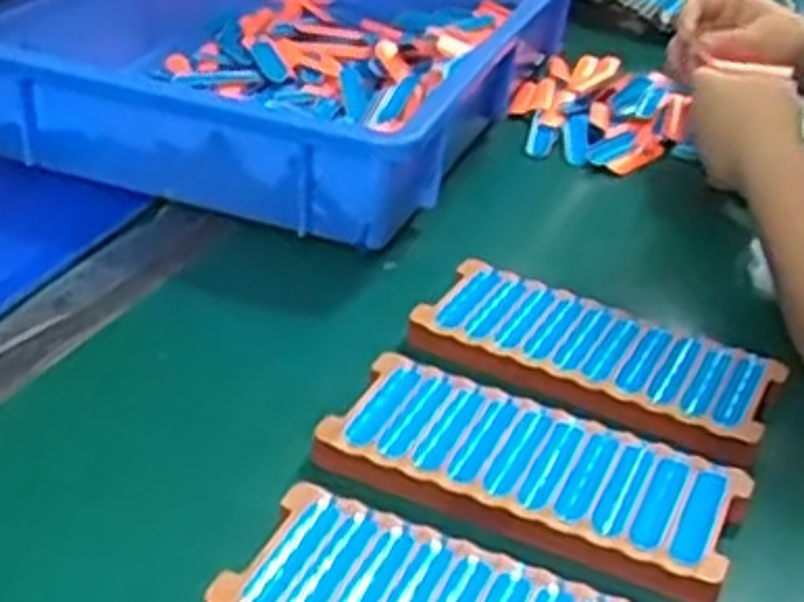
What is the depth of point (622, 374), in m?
0.59
